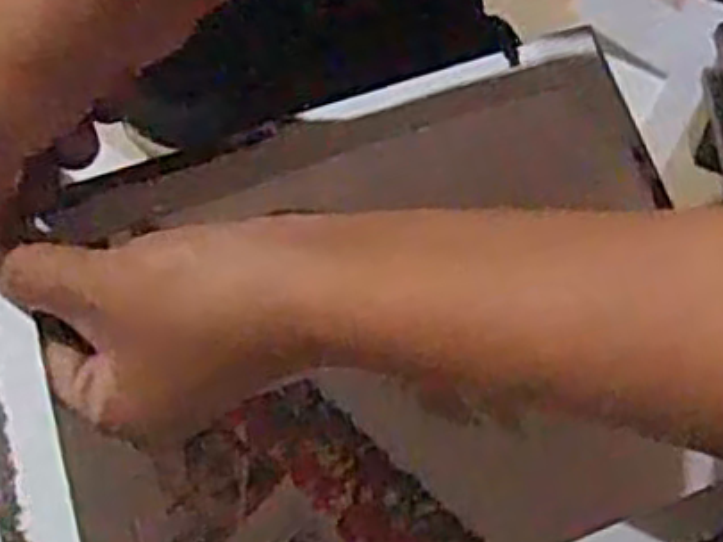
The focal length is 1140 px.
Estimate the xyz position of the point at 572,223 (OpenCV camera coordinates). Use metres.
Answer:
(0.064, -0.014, 0.343)

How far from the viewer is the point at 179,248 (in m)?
0.356

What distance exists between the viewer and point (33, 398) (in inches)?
15.14

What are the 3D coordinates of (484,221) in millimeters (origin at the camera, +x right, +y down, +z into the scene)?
(38, -15, 353)

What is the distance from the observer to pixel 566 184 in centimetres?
41.7

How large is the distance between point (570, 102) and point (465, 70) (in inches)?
1.63

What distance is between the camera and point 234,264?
13.59 inches

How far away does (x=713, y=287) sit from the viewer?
0.308 meters

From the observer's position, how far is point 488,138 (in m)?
0.423

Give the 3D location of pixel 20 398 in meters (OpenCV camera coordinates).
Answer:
(-0.113, 0.042, 0.385)

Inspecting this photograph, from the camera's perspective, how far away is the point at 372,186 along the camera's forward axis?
42.0cm

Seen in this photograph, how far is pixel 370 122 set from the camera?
0.421m

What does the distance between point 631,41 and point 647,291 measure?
0.497 m

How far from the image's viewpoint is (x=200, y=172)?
16.31 inches
